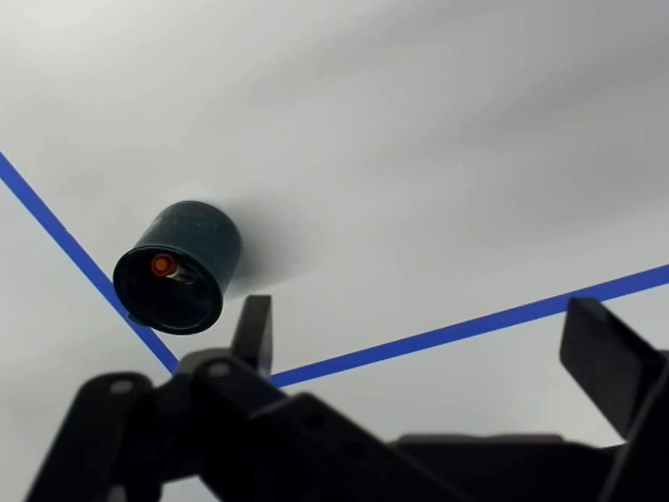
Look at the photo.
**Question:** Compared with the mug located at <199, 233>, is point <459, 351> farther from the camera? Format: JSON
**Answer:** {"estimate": true}

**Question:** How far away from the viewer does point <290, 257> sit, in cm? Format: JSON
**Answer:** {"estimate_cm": 57.6}

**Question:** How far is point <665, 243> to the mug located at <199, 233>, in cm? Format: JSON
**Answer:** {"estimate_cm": 43.7}

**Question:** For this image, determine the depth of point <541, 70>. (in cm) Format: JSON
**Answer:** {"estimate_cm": 44.6}

